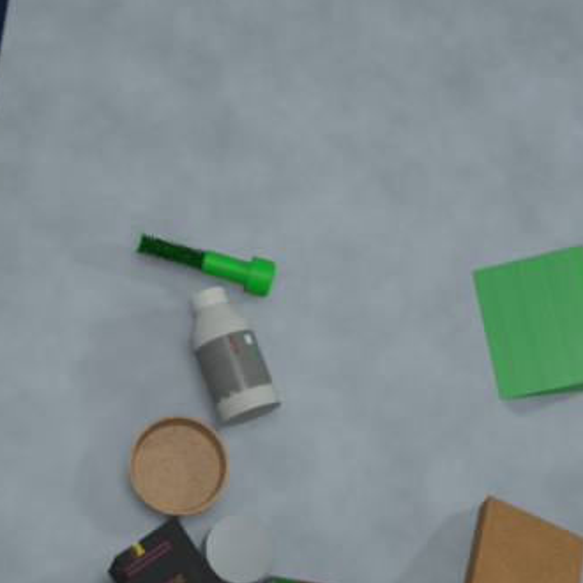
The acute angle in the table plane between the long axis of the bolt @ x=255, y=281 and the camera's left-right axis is 13°.
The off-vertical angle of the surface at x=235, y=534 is 90°.
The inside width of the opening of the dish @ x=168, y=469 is 7.4 cm.
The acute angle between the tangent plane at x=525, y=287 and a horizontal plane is 29°.
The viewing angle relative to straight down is 22°.
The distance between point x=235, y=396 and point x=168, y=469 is 8.1 cm.
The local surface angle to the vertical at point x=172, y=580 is 90°.
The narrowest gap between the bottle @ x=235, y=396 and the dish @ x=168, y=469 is 0.6 cm.
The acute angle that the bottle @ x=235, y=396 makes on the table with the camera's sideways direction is 69°.
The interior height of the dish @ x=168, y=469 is 1.4 cm.
